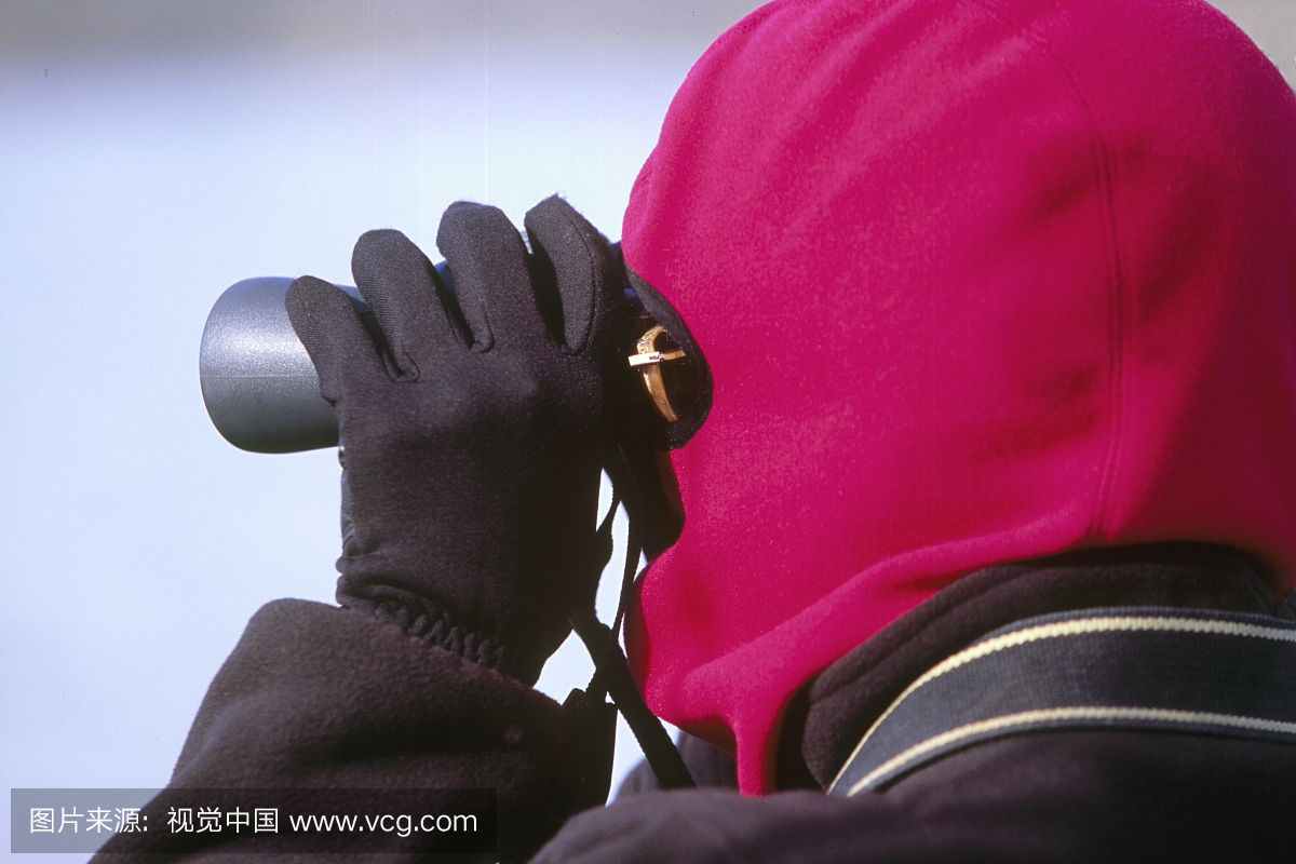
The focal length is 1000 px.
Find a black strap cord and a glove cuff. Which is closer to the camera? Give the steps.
Black strap cord: pixel (616, 661), depth: about 38.9 cm
Glove cuff: pixel (447, 635), depth: about 34.1 cm
Compare the depths: 34.1 < 38.9
Closer: glove cuff
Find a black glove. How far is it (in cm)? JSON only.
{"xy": [473, 427], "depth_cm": 33.4}
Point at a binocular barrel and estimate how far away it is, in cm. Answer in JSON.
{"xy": [266, 372], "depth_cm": 36.5}
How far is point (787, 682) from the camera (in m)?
0.319
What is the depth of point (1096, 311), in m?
0.282
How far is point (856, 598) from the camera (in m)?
0.307
